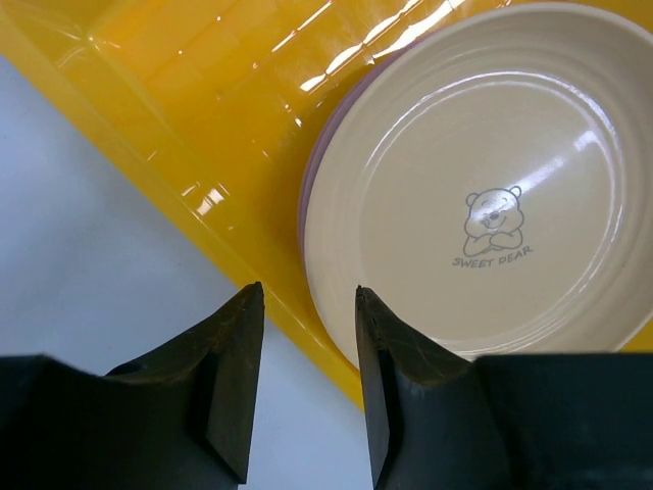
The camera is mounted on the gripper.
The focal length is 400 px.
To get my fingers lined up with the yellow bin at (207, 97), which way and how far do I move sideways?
Left: 5.7cm
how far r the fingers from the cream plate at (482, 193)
Approximately 9.7cm
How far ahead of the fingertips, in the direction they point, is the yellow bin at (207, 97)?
Approximately 11.2cm
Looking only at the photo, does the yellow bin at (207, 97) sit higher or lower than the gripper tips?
Higher
